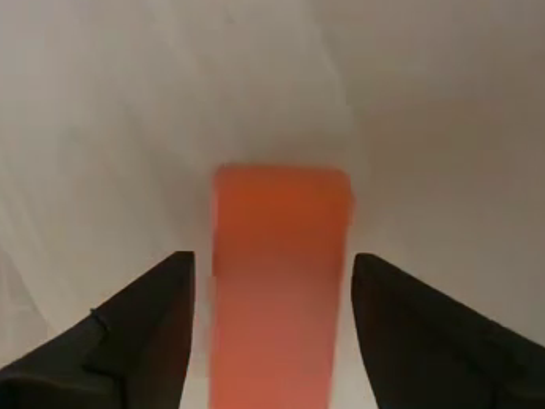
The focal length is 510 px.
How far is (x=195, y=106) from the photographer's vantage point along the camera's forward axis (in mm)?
123

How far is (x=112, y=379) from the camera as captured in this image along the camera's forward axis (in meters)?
0.057

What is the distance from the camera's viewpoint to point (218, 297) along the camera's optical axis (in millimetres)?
123

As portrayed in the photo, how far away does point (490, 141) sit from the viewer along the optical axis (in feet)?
0.416

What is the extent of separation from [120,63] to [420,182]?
7.9cm

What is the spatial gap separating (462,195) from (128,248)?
0.282 feet

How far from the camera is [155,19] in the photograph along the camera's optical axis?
117 millimetres

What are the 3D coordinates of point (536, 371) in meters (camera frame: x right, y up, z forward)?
(0.030, -0.019, 0.062)

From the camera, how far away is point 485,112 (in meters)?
0.125

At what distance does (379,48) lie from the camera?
0.394ft

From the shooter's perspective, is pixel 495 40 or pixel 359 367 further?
pixel 359 367

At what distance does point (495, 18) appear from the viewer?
0.119 meters

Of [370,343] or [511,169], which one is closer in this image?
[370,343]

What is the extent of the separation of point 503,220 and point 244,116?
7.0cm

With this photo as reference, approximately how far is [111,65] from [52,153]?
0.091 ft

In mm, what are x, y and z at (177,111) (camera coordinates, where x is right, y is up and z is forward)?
(-23, 23, 123)

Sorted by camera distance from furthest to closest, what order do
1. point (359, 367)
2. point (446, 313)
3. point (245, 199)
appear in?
point (359, 367) → point (245, 199) → point (446, 313)

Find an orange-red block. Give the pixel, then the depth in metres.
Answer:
[278,291], 0.122 metres
